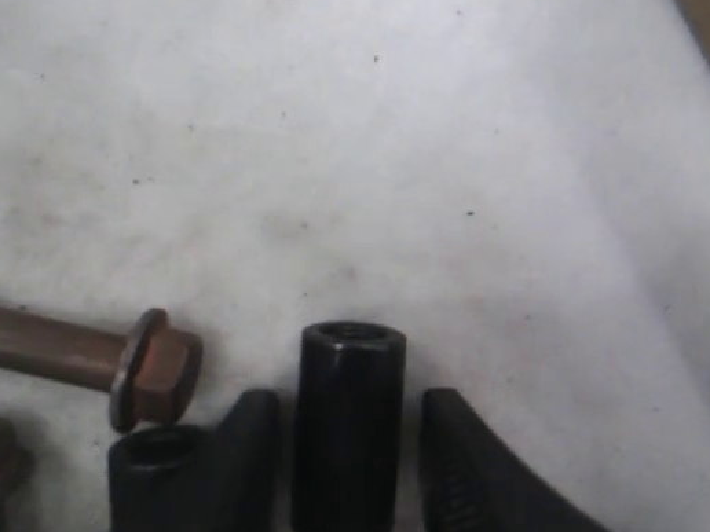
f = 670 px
the black cylindrical sleeve at (x=348, y=448) range from camera: 0.104 metres
the spot at (x=564, y=121) depth estimate: 0.118 metres
the spot at (x=508, y=363) depth value: 0.124 metres
camera-to-spot at (x=546, y=363) distance: 0.124 metres
